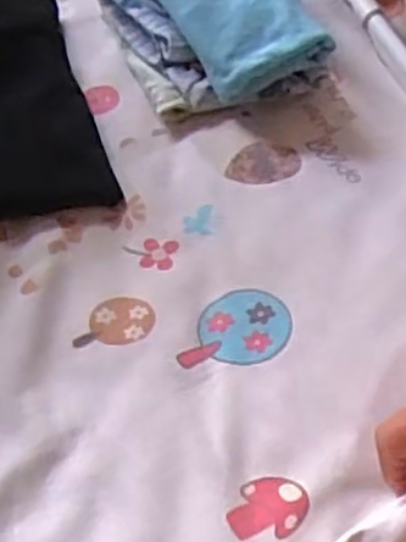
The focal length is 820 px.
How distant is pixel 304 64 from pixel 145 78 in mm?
114

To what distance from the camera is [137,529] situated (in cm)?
42.2

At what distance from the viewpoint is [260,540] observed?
1.377 ft

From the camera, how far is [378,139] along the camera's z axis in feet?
1.972

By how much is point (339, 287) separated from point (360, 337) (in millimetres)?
39

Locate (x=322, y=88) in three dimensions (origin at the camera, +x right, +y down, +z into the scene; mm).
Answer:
(88, -135, 620)

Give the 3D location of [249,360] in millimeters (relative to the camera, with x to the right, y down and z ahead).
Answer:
(27, 53, 482)

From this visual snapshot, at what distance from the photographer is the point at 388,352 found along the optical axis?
47.9 centimetres

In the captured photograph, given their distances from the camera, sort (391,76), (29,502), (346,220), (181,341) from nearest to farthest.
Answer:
(29,502) < (181,341) < (346,220) < (391,76)

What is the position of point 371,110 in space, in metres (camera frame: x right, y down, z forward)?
(0.124, -0.118, 0.618)

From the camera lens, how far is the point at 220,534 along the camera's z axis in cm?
42.1

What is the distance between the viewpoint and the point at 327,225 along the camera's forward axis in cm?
54.2

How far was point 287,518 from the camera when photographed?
424mm

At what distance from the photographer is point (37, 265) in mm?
514

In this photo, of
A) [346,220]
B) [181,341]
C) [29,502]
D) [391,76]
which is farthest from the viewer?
[391,76]

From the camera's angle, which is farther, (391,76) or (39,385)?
(391,76)

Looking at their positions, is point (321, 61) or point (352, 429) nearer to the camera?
point (352, 429)

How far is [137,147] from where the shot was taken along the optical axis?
22.76 inches

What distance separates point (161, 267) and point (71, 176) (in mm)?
87

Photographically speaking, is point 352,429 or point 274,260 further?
point 274,260

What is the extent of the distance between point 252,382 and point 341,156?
0.632 ft

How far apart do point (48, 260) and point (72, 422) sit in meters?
0.114

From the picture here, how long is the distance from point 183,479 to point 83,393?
77mm
